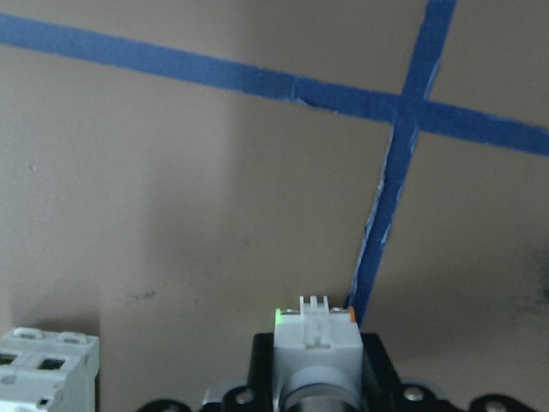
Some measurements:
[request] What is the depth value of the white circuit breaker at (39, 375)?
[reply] Looking through the camera, the white circuit breaker at (39, 375) is about 5.9 inches away.
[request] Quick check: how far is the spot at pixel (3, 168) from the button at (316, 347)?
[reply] Going straight from the spot at pixel (3, 168) to the button at (316, 347) covers 5.1 inches.
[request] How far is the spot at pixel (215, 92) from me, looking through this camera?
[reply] From the lens, the spot at pixel (215, 92) is about 5.9 inches away.
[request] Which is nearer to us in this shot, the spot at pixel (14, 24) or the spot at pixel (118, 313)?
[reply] Comparing how far the spot at pixel (14, 24) and the spot at pixel (118, 313) are from the camera, the nearer is the spot at pixel (14, 24).
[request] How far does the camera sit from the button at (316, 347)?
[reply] The depth of the button at (316, 347) is 5.5 inches.
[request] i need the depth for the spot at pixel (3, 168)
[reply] The depth of the spot at pixel (3, 168) is 6.2 inches.
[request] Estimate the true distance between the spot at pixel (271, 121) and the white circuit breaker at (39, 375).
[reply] A straight line from the spot at pixel (271, 121) to the white circuit breaker at (39, 375) would be 4.8 inches long.
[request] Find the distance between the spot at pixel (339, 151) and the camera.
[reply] The spot at pixel (339, 151) appears at a camera distance of 6.1 inches.
